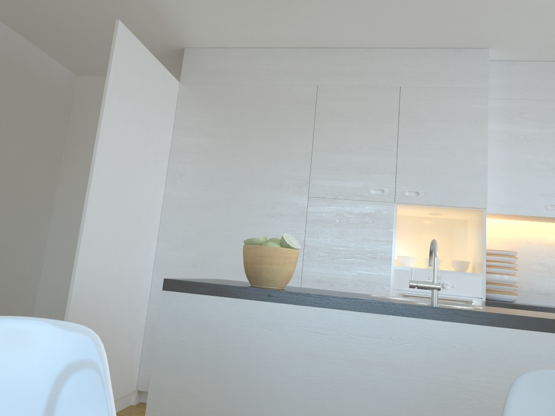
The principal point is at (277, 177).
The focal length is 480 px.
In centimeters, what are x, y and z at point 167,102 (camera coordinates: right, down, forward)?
(-83, -57, 361)

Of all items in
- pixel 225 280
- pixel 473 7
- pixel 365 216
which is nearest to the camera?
pixel 225 280

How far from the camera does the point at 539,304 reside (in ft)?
11.6

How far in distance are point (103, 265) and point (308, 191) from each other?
144cm

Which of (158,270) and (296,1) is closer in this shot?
(296,1)

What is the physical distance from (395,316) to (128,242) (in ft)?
7.03

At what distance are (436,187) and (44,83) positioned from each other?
342 centimetres

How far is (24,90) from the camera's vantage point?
4.02 metres

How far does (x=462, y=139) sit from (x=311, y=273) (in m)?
1.39

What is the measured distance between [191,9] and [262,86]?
761mm

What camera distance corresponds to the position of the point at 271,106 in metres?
3.62

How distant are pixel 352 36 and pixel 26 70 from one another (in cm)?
272

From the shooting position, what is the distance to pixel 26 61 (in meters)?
4.02

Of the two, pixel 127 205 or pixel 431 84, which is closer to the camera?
pixel 127 205

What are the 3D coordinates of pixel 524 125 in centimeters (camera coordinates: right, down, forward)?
(178, -37, 345)

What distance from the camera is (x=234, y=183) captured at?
140 inches

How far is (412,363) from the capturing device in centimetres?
143

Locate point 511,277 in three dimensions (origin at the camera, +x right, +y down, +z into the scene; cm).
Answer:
(165, 70, 337)

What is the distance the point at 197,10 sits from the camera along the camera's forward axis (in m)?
3.28

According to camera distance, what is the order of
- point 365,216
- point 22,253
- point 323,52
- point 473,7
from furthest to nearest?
point 22,253 → point 323,52 → point 365,216 → point 473,7

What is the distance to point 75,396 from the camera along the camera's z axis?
2.44 feet

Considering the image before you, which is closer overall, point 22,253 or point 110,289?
point 110,289

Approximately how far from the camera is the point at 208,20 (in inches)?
134
